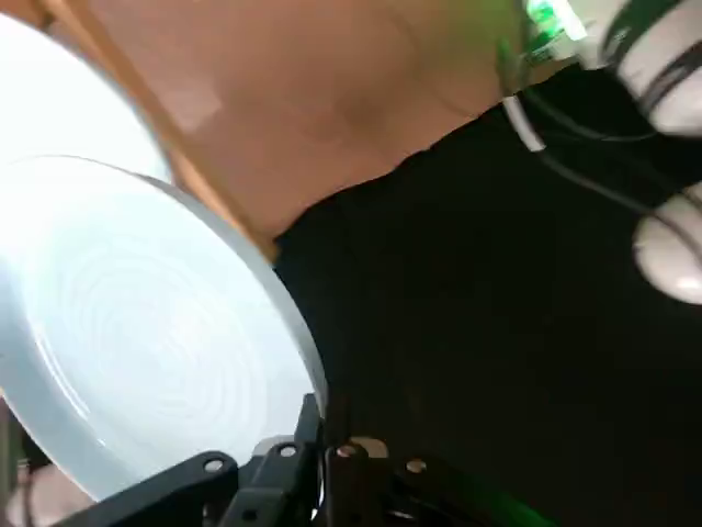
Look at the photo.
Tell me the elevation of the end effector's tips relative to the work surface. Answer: ~15.5in
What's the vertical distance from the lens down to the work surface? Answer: ~15.8in
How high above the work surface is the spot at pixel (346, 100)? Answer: ~0.0in
